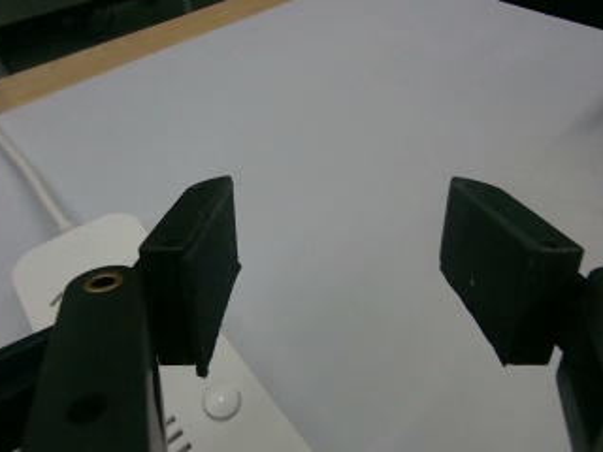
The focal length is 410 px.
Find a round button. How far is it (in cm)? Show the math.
Position in the image: (223, 403)
Endpoints: (222, 383), (222, 420)
Apparent size = 420 − 383 = 37 px
Actual size ≈ 1.5 cm
Depth = focal length × actual size / apparent size = 410 × 1.5 / 37 = 16.6 cm
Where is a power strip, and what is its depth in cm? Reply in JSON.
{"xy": [89, 257], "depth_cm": 21.4}
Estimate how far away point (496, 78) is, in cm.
41.1
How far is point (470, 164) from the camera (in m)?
0.322
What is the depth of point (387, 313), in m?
0.234
